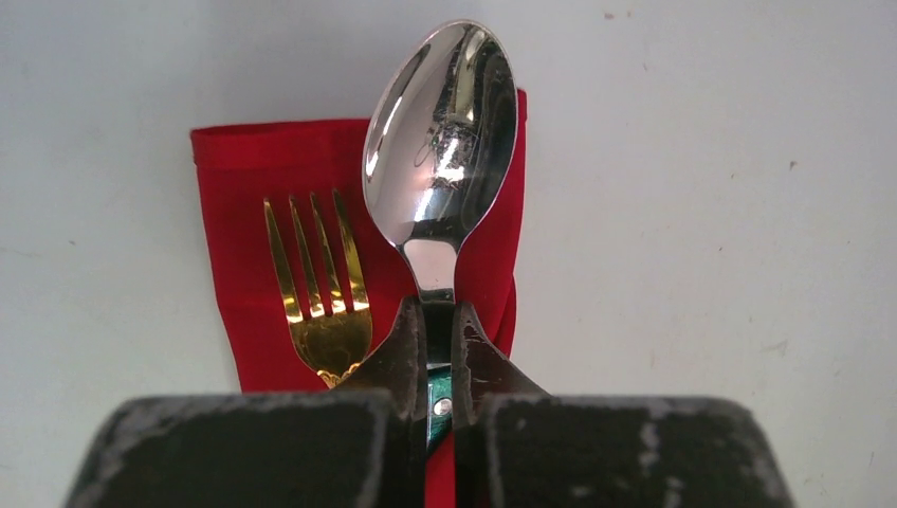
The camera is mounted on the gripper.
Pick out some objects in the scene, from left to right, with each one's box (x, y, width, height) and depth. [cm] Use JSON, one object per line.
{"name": "red cloth napkin", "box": [190, 91, 337, 416], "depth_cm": 13.7}
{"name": "gold fork", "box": [264, 189, 108, 199], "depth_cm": 15.2}

